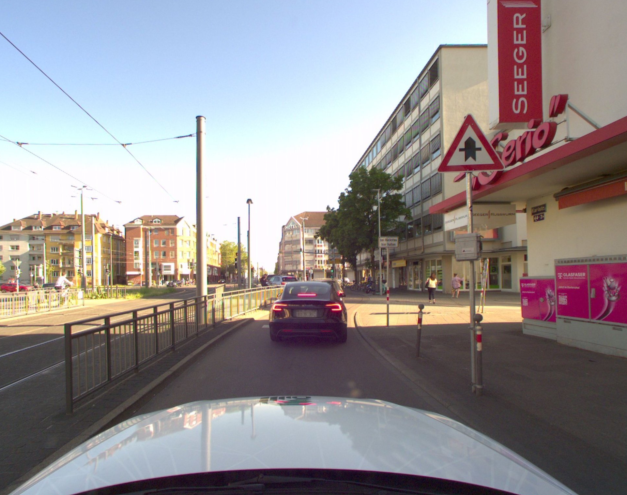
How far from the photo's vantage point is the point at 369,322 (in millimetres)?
10384

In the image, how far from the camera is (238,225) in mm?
25827

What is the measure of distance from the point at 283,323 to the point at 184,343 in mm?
2180

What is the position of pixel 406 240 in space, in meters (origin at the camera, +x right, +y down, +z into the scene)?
(9.39, -0.63, 34.23)

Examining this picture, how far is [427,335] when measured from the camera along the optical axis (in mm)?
7975

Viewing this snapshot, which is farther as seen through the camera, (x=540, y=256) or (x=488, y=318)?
(x=488, y=318)

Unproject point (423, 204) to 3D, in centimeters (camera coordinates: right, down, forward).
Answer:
(981, -374, 3077)

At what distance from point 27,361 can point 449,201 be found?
33.0 feet

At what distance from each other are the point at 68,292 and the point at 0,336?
808 centimetres

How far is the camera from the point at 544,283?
24.8ft

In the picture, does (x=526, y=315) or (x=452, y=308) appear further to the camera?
(x=452, y=308)

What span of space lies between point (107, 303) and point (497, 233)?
28576mm

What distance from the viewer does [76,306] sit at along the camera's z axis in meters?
15.4

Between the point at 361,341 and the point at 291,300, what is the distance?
201cm

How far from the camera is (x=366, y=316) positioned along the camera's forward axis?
460 inches

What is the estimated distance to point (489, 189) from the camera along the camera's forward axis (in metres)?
7.96

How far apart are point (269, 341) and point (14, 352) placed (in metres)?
5.17

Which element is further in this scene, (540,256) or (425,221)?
(425,221)

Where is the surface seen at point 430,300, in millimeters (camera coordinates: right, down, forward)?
(6591, 3055, 18805)

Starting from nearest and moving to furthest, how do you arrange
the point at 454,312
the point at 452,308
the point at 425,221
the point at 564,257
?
the point at 564,257
the point at 454,312
the point at 452,308
the point at 425,221

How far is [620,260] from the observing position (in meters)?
5.92

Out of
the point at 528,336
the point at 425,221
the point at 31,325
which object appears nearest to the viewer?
the point at 528,336

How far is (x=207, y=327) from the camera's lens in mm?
8412
